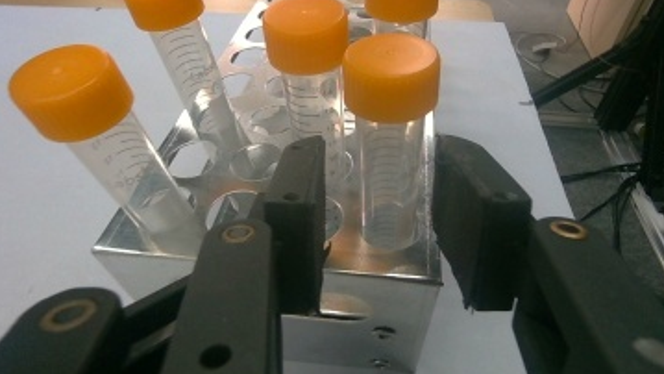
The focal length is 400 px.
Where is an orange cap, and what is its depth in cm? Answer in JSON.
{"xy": [69, 91], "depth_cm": 7.9}
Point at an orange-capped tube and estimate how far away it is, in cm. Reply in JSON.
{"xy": [391, 60], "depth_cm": 7.2}
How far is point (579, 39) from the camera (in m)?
1.73
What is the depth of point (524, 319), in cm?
7.6
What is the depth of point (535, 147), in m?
0.26
